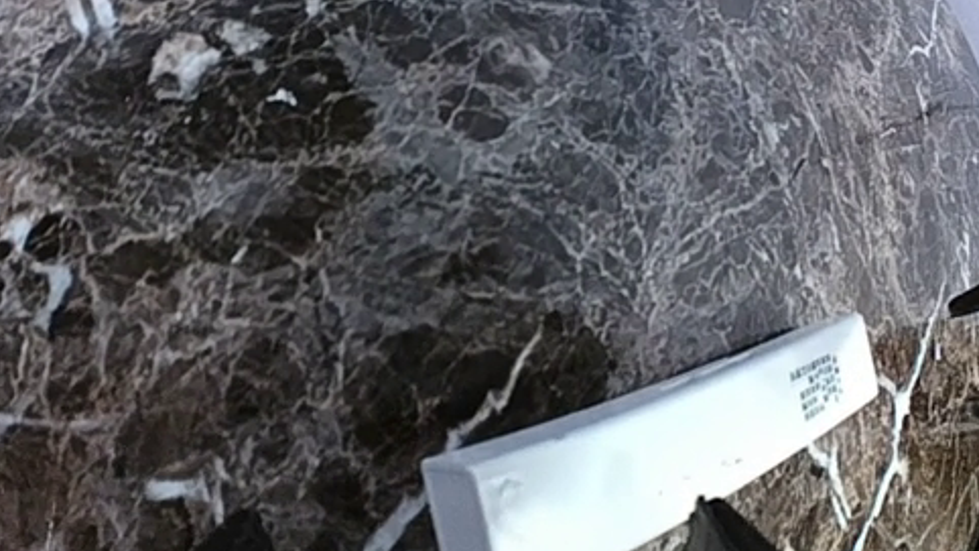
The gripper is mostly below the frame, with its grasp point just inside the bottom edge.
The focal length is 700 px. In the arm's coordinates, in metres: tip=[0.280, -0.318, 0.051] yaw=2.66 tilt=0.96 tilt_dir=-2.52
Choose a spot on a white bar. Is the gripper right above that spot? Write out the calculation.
White bar: pixel (535, 507)
Going straight down, the gripper lands at: (371, 520)
Gap right in the picture ≈ 0.021 m
Gap up in the picture ≈ 0.003 m
Picture right, in the arm's axes = (cos(yaw), sin(yaw)) = (cos(2.66), sin(2.66)) = (-0.886, 0.463)
Picture up, in the arm's axes = (-sin(yaw), cos(yaw)) = (-0.463, -0.886)
Move = gap right × picture right + gap up × picture up = 0.021 × (-0.886, 0.463) + 0.003 × (-0.463, -0.886) = (-0.020, 0.007) m
New position = tip + move = (0.280, -0.318) + (-0.020, 0.007) = (0.260, -0.311) m
Length of the move = √((-0.020)² + 0.007²) = 0.021 m
Lined up (within 0.02 m)? 0.021 ≥ 0.02, so no
